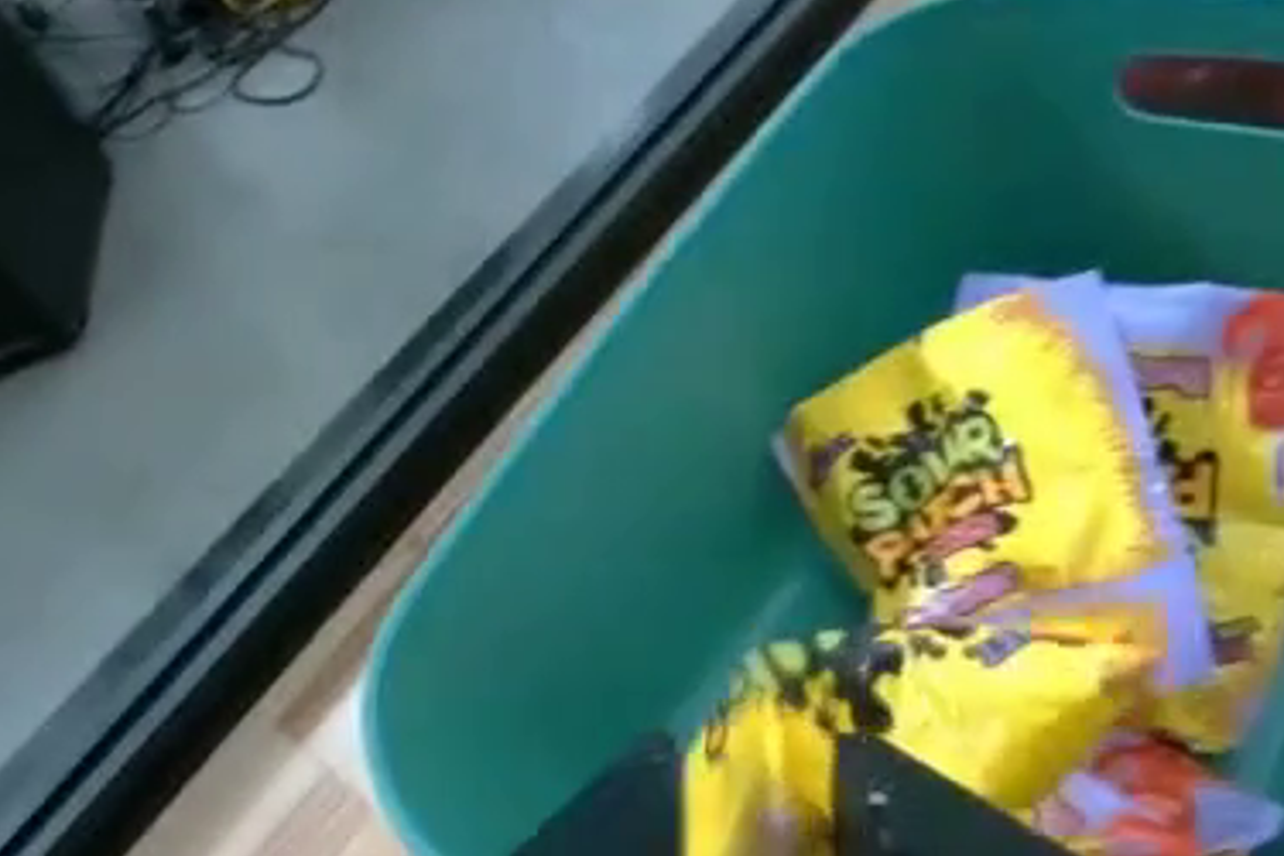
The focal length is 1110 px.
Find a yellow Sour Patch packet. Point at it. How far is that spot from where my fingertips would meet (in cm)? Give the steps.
Where the fingertips would meet: pixel (760, 779), depth ≈ 11.0 cm
Yellow Sour Patch packet: pixel (963, 457), depth ≈ 20.6 cm
Ahead = object depth - fingertip depth = 20.6 - 11.0 = 9.6 cm
Right of the fingertips ≈ 4.7 cm
Down from the fingertips ≈ -4.3 cm
Straight-line distance = √(ahead² + right² + down²) = √(9.6² + 4.7² + (-4.3)²) = 11.5 cm
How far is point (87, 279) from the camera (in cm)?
201.7
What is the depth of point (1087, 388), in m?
0.198
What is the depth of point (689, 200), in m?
0.342
